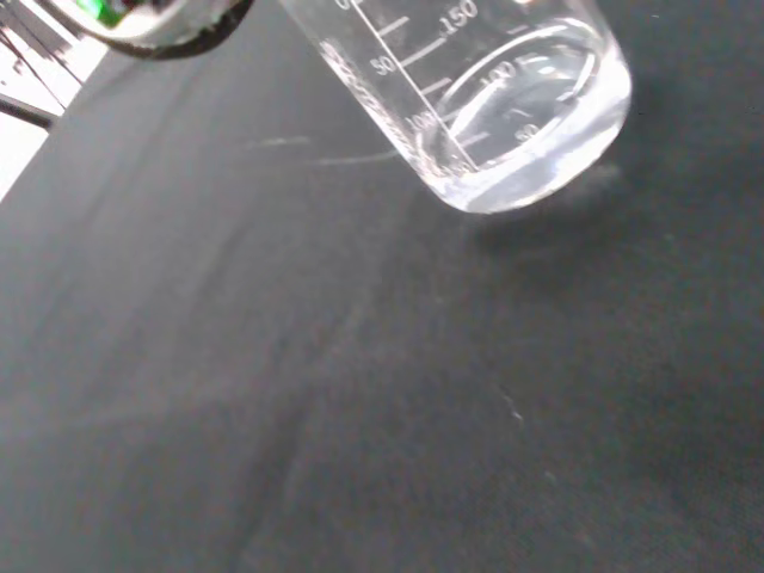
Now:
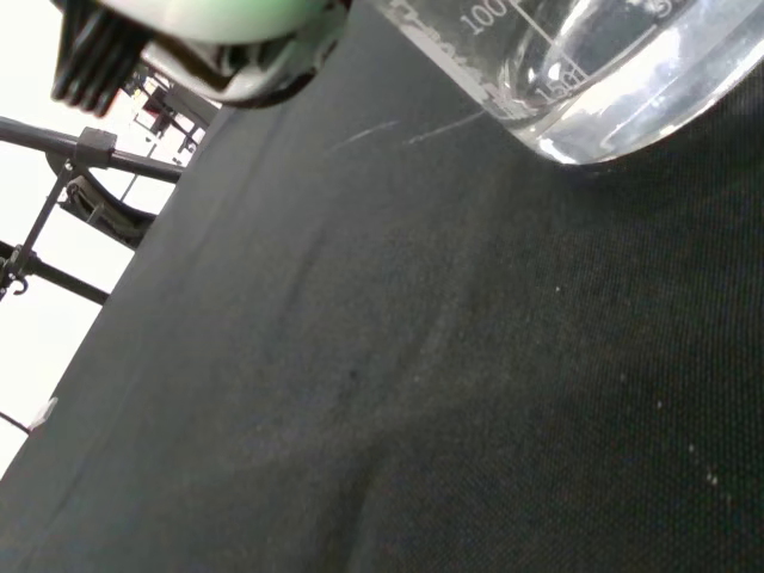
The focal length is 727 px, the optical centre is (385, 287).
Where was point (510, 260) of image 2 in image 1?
[408, 276]
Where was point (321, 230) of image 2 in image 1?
[240, 220]
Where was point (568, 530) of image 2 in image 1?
[441, 444]
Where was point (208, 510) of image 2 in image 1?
[147, 436]
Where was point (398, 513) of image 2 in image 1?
[325, 437]
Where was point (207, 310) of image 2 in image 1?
[114, 271]
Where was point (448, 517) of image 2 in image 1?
[362, 438]
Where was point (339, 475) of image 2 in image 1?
[275, 412]
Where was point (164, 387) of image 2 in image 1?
[72, 335]
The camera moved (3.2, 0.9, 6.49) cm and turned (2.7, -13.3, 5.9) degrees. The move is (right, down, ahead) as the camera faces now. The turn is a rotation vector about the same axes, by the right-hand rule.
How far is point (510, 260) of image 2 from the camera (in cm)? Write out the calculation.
Match in image 1: (408, 276)
Lens distortion: small
Corrected for the turn = (408, 276) rotated by (-2.7, 13.3, -5.9) degrees = (582, 299)
Parallax in x = 582 − 510 = 72 px
Pixels from centre = 582 − 385 = 197 px
Depth = (focal length × move right − pixels from centre × move ahead) / parallax = (727 × 3.2 − 197 × 6.49) / 72 = (2326.4 − 1278.53) / 72 = 1047.87 / 72 = 14.6 cm
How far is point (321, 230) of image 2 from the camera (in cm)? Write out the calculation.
Match in image 1: (240, 220)
Lens distortion: small
Corrected for the turn = (240, 220) rotated by (-2.7, 13.3, -5.9) degrees = (406, 262)
Parallax in x = 406 − 321 = 85 px
Pixels from centre = 406 − 385 = 21 px
Depth = (focal length × move right − pixels from centre × move ahead) / parallax = (727 × 3.2 − 21 × 6.49) / 85 = (2326.4 − 136.29) / 85 = 2190.11 / 85 = 25.8 cm
